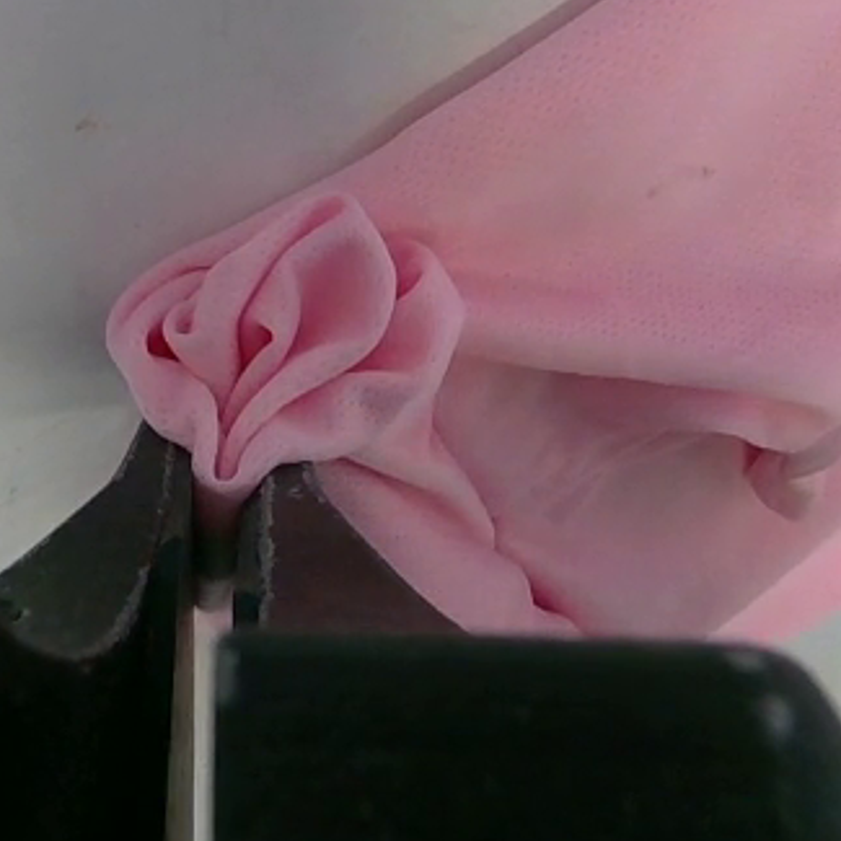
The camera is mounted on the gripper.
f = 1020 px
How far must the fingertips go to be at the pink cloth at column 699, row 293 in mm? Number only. 80
